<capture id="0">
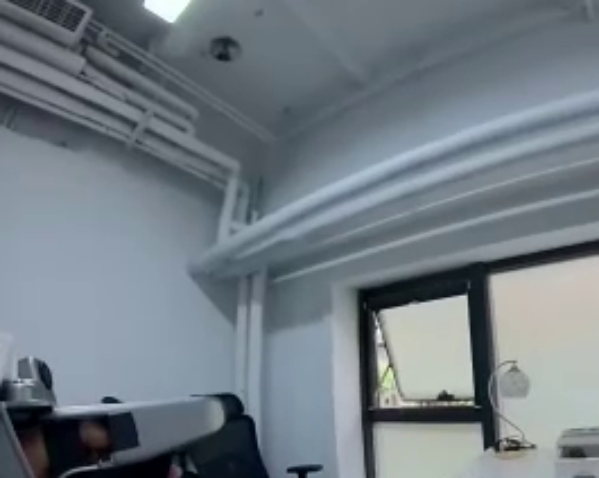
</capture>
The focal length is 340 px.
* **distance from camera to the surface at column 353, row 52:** 2.42 metres
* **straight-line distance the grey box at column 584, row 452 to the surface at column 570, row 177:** 1.25 metres
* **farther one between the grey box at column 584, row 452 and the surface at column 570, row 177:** the surface at column 570, row 177
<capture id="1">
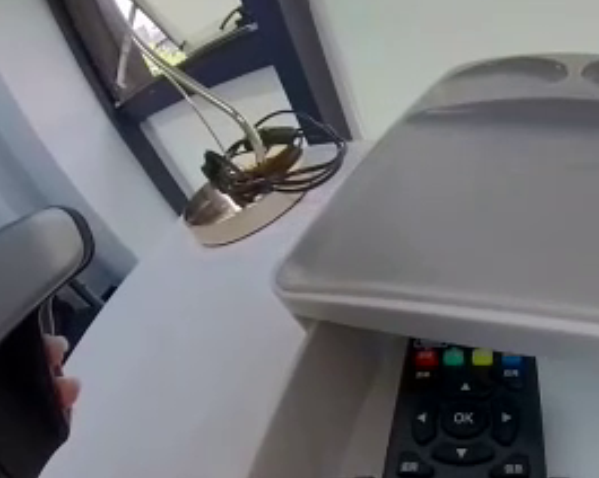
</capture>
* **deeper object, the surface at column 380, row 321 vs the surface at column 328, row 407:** the surface at column 328, row 407
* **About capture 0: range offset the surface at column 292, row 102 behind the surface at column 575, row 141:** 1.91 metres
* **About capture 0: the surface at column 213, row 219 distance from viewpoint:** 3.15 metres
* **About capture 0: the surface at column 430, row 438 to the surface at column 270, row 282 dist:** 1.72 metres
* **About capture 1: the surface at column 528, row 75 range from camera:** 0.19 metres
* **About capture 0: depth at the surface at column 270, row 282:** 2.89 metres
